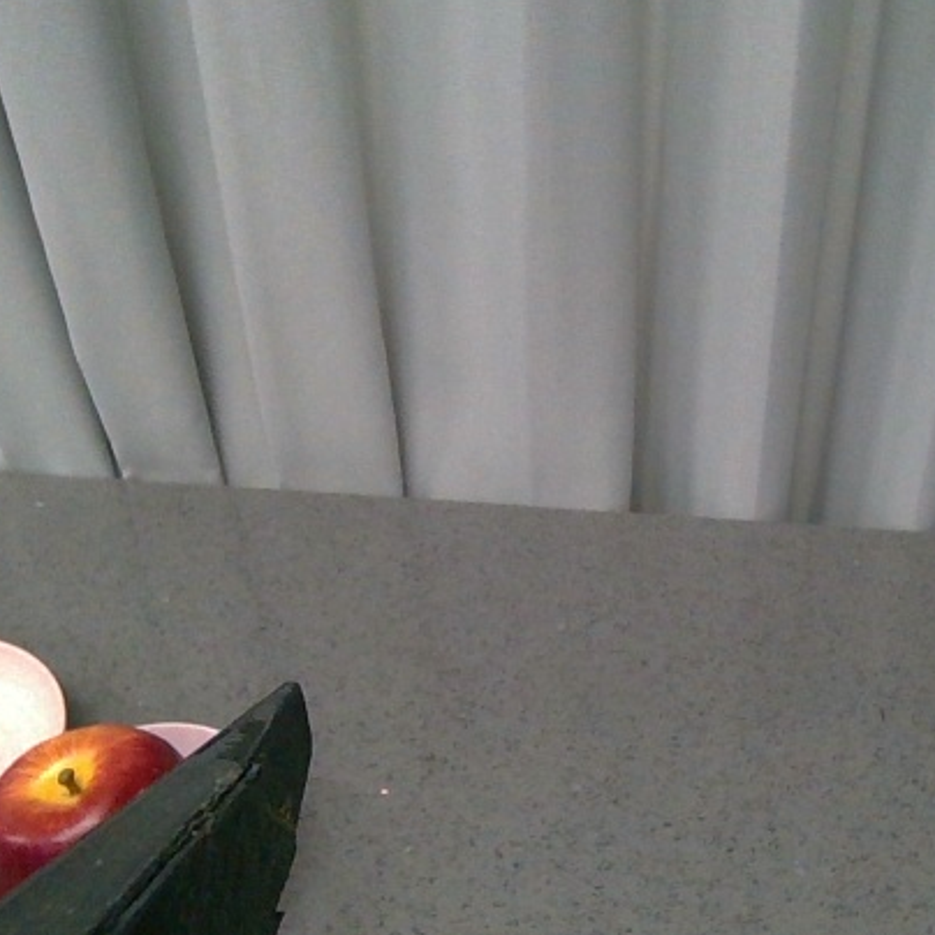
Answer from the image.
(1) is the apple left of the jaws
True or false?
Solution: true
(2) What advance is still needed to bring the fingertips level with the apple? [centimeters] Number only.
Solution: 17.6
